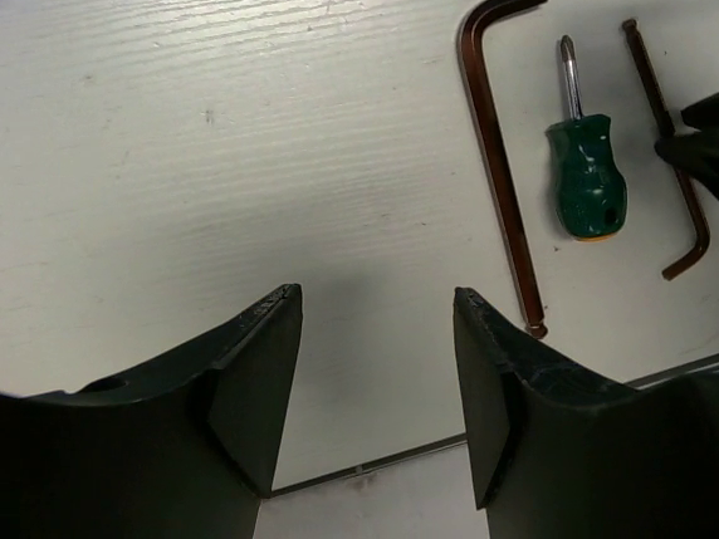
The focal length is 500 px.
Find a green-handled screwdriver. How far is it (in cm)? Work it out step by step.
Pixel: (587, 176)
Edge pixels: (569, 37), (597, 237)
Size in the image = √((597 - 569)² + (237 - 37)²) = 202 px
True size ≈ 9.6 cm
Depth = focal length · true size / size in the image = 500 · 9.6 / 202 = 23.8 cm
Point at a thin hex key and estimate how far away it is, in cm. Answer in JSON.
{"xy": [690, 200], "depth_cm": 27.8}
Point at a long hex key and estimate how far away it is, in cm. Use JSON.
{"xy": [497, 150], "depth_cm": 24.0}
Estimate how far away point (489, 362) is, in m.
0.089
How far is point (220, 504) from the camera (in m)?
0.083
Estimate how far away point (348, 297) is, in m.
0.252
